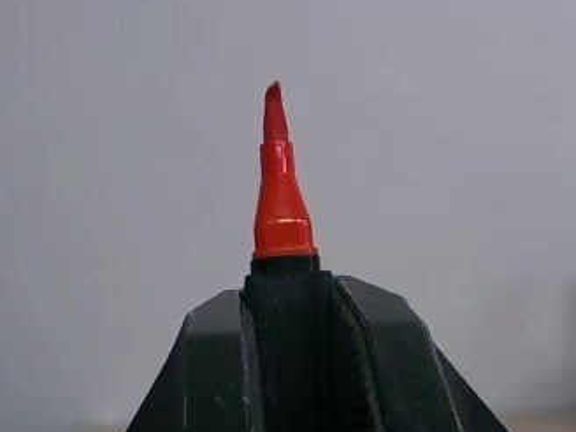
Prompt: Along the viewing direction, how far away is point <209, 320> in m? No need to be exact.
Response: 0.08

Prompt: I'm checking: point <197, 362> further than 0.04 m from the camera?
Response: Yep.

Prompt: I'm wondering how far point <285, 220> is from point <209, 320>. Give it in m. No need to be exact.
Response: 0.02

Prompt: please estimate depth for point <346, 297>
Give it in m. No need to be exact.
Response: 0.09

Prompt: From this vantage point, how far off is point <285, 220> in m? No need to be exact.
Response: 0.10

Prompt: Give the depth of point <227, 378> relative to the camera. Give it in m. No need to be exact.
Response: 0.07

